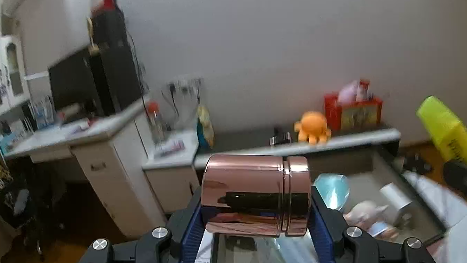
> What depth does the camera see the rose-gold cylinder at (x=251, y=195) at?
9.4 centimeters.
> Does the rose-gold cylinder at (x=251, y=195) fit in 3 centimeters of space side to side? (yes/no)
No.
